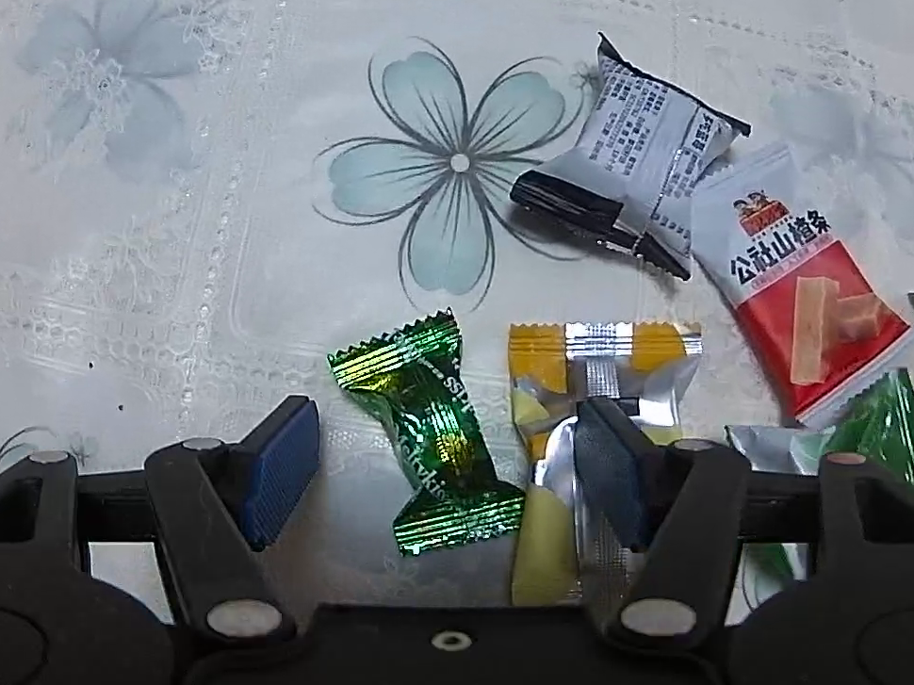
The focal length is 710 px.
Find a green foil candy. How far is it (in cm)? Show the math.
Location: (437, 435)
Edge pixels: (388, 331), (469, 543)
Size in pixels = sqrt((469 - 388)**2 + (543 - 331)**2) = 227 px
Physical size ~ 5.7 cm
Distance from the camera = focal length * physical size / size in pixels = 710 * 5.7 / 227 = 17.8 cm
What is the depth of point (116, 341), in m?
0.18
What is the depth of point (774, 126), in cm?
20.9
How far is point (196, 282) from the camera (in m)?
0.18
